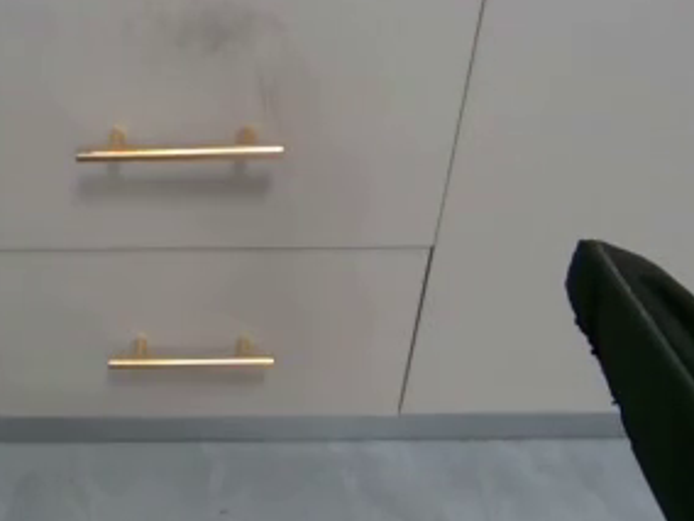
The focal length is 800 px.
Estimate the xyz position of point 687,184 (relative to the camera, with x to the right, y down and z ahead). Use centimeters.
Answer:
(26.9, -6.1, 69.8)

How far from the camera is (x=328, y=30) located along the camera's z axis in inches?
21.62

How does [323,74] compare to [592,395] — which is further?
[592,395]

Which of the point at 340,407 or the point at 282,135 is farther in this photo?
the point at 340,407

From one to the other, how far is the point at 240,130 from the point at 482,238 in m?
0.23

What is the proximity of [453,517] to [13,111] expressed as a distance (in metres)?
0.59

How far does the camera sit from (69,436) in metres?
0.84

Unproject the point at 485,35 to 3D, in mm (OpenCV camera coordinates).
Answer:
(91, -154, 573)

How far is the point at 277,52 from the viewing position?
0.55 meters

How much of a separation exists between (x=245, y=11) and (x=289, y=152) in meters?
0.12

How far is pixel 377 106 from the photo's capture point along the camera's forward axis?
0.60 metres

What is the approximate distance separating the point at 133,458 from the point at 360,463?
0.807 ft

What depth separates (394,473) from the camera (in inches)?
34.44

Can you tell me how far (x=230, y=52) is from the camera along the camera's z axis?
54.7 cm

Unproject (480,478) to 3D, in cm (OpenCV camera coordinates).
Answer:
(13.8, 23.3, 88.5)

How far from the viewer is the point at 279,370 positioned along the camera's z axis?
2.579 ft

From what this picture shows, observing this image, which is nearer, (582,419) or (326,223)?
(326,223)

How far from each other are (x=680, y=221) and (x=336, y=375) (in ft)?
1.09

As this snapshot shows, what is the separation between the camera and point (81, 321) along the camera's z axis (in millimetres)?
704

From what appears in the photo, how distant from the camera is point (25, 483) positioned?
2.619 ft

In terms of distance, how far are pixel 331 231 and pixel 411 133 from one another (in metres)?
0.11
